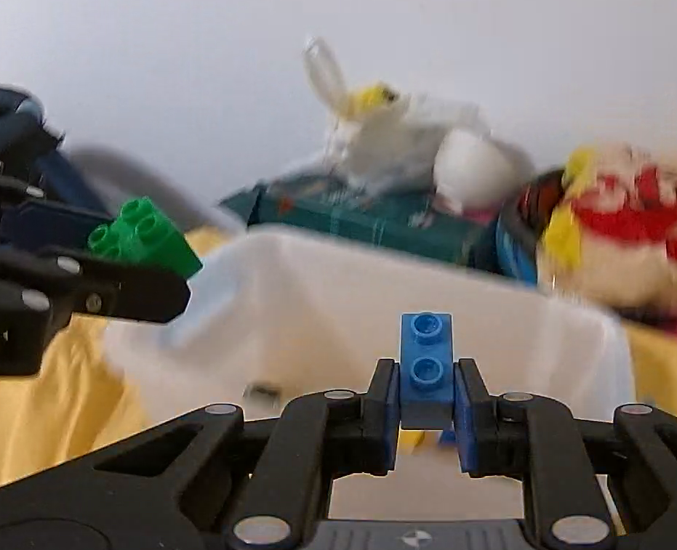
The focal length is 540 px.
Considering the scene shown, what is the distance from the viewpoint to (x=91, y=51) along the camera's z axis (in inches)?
36.49

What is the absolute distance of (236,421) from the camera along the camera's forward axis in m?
0.092

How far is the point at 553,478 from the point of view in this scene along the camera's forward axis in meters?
0.067

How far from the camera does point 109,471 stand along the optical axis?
0.243 feet

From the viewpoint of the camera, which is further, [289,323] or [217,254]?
[289,323]

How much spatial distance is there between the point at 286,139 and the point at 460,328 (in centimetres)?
52.1

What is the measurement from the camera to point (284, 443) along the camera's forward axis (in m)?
0.084

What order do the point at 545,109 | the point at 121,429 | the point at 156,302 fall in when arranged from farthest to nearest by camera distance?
the point at 545,109
the point at 121,429
the point at 156,302

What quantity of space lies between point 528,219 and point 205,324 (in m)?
0.338

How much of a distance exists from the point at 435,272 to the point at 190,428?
27.6 centimetres

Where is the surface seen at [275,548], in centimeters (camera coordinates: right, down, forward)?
(-0.8, 3.1, 5.6)

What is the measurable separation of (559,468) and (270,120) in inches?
30.61

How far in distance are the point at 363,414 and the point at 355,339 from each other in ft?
0.938

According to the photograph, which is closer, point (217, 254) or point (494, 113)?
point (217, 254)

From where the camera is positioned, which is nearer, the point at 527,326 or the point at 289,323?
the point at 527,326

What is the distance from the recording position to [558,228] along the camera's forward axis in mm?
408

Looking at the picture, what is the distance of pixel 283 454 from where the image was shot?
81mm

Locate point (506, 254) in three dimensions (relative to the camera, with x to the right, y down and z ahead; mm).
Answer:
(162, -19, 507)

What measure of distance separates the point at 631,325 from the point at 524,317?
14.4 centimetres

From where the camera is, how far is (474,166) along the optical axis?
1.807 feet

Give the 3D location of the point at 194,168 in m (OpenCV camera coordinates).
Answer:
(-0.254, -0.180, 0.912)

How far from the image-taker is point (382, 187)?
2.036ft

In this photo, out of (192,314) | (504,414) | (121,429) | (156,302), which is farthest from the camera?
(121,429)
